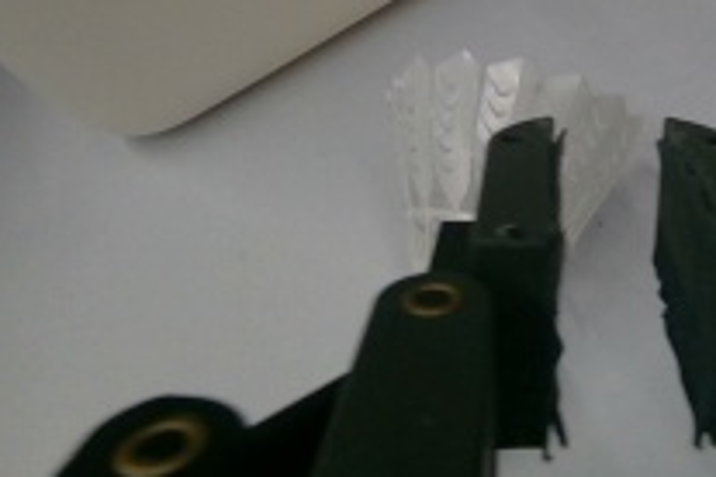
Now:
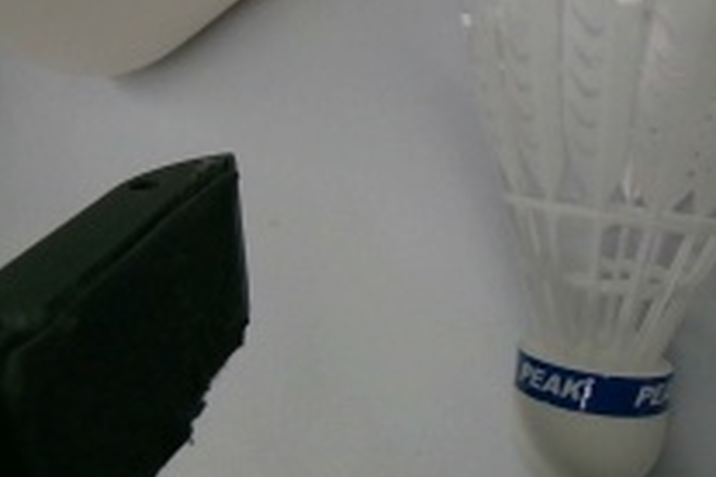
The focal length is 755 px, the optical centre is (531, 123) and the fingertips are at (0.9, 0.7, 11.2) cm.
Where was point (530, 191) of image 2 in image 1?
[415, 203]
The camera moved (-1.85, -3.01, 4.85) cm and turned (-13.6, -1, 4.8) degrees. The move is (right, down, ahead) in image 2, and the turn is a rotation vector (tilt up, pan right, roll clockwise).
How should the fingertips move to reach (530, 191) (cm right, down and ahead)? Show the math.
Match in image 1: (415, 203)
Lens distortion: small
With the camera's turn undone = (415, 203) rotated by (13.6, 1, -4.8) degrees = (428, 32)
Disparity in y = 32 - 191 = -159 px
Pixels from centre = 32 - 123 = -91 px
Depth = (focal length * move down - pixels from centre * move ahead) / disparity = (755 * (-3.01) - (-91) * 4.85) / (-159) = (-2272.55 - (-441.35)) / (-159) = -1831.2 / (-159) = 11.5 cm
Right of the camera = (x - centre x) * depth / focal length = (530 - 531) * 11.5 / 755 = 0.0 cm
Down from the camera = (y - centre y) * depth / focal length = (191 - 123) * 11.5 / 755 = 1.0 cm
Offset = (right, down, depth) - fingertips = (0.0, 1.0, 11.5) - (0.9, 0.7, 11.2) = (-0.9, 0.3, 0.3) cm
If I closed now, would that point be between the fingertips? yes
